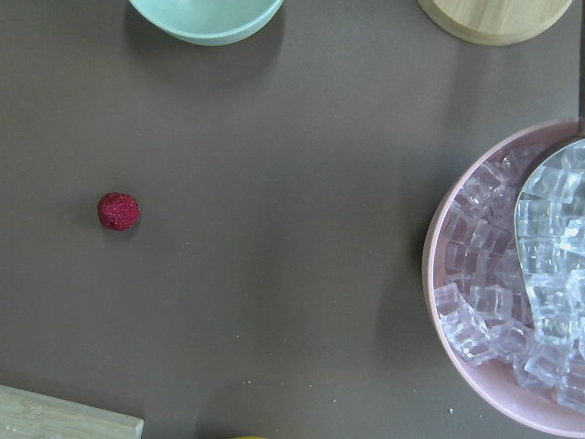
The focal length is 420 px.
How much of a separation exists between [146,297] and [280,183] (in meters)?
0.148

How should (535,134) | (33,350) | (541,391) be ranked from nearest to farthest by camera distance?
(535,134), (541,391), (33,350)

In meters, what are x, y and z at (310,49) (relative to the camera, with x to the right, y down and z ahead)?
(0.014, -0.143, 0.359)

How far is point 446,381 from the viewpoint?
355 millimetres

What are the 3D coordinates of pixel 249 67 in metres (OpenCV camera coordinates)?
(-0.037, -0.128, 0.359)

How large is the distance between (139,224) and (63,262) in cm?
7.2

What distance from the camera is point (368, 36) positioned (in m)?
0.359

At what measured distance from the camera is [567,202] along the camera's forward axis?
10.62 inches

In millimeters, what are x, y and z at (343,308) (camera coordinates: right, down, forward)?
(42, 76, 356)

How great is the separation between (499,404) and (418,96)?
24.0 centimetres

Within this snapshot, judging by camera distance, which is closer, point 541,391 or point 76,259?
point 541,391

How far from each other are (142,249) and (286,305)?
0.130 metres

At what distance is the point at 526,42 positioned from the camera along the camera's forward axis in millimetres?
359

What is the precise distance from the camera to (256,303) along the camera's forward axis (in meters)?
0.356

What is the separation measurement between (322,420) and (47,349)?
238 millimetres

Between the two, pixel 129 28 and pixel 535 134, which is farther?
pixel 129 28

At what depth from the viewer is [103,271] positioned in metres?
0.356

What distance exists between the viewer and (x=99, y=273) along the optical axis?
35.6 cm

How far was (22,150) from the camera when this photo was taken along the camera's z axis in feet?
1.173

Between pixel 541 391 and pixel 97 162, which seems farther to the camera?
pixel 97 162

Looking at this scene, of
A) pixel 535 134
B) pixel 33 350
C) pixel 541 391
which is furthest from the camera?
pixel 33 350

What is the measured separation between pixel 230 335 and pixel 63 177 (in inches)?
7.64

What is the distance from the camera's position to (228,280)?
0.356 meters
